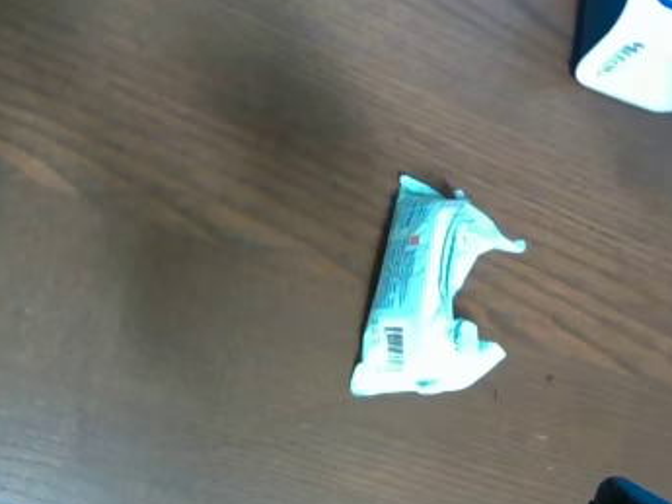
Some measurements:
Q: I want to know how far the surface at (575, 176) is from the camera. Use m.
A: 0.432 m, roughly.
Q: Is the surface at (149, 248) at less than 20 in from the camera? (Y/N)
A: Y.
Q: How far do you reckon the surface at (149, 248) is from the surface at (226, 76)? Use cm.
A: It's about 11.3 cm.
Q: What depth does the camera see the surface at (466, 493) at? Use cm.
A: Close to 35.4 cm.
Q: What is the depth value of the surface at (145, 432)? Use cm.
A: Roughly 30.7 cm.
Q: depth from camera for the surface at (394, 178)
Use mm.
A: Around 389 mm.
